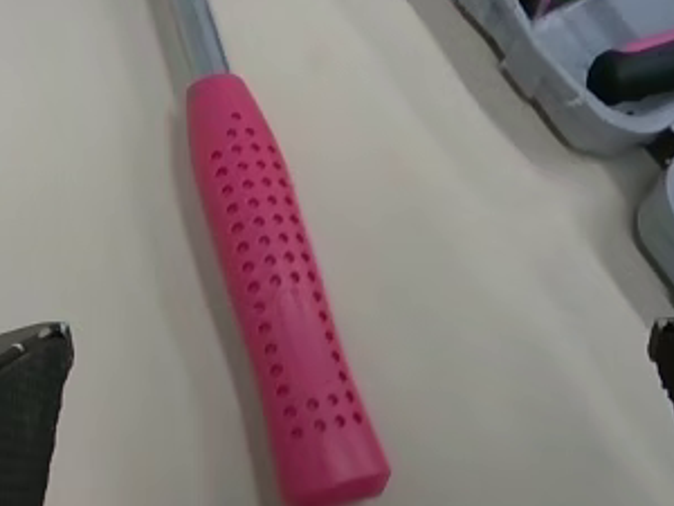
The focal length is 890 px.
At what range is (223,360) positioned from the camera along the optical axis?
18.7 cm

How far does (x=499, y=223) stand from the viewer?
8.40 inches

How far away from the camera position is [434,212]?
8.32 inches

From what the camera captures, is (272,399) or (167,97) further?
(167,97)

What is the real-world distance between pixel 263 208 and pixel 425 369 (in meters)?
0.050

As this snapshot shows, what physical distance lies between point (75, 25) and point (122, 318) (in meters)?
0.076

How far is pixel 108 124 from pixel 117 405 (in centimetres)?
6.7

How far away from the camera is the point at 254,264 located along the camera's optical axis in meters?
0.188

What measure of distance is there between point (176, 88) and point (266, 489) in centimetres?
9.6

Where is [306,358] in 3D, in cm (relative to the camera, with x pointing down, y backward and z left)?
(2.2, -18.1, 0.7)

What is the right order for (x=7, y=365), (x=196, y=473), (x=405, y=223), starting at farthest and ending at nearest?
1. (x=405, y=223)
2. (x=196, y=473)
3. (x=7, y=365)

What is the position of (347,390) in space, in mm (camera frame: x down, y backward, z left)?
(28, -181, -2)

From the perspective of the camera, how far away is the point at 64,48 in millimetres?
210

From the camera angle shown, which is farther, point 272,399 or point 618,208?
point 618,208

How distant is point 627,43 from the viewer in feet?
0.756

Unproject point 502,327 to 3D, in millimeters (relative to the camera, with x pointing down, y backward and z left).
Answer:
(17, -203, -37)

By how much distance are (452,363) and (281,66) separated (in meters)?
0.084

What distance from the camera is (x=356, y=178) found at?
0.211 metres

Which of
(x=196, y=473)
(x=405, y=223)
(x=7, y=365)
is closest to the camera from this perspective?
(x=7, y=365)

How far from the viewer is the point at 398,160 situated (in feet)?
0.706

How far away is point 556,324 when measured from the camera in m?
0.205

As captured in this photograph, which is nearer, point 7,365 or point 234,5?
point 7,365
